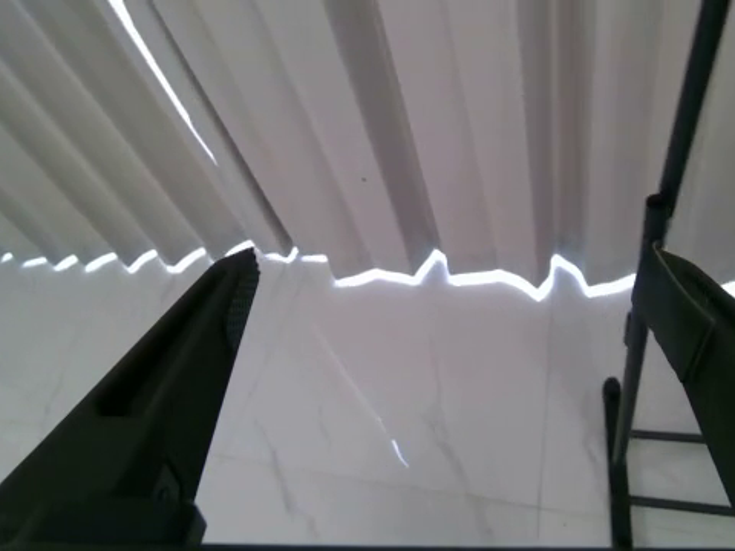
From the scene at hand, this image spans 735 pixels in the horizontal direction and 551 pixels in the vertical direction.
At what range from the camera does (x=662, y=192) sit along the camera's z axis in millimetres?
479

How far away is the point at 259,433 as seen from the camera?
4.063ft

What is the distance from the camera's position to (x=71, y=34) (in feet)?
3.708

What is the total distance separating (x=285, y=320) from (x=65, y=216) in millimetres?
807

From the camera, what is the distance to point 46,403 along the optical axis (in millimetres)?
1487

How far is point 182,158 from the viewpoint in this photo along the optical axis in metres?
1.380

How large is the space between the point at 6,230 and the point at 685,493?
2091 mm

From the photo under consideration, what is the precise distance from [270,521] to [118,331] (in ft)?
2.659

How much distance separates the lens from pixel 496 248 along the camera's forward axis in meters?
1.201

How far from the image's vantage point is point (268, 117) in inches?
42.80

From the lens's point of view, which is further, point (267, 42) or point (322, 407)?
point (322, 407)

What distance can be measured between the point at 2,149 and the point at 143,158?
415mm

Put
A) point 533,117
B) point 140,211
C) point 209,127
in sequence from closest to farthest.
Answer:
point 533,117, point 209,127, point 140,211

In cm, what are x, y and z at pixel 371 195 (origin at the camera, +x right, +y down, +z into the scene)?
(1.3, -18.9, 117.2)

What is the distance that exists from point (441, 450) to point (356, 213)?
0.587 metres

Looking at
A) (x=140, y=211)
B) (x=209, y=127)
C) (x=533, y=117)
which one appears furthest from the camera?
(x=140, y=211)

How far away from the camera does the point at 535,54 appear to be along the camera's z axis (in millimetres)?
834

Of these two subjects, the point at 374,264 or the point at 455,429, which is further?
the point at 374,264

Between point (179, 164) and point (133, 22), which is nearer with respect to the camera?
point (133, 22)

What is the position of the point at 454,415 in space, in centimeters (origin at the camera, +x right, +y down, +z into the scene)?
(20.0, 31.9, 112.2)

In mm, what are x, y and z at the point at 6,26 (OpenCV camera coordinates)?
(-774, -538, 1131)

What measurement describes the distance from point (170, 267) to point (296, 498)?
2.950 feet

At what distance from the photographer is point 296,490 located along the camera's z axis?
1.125m
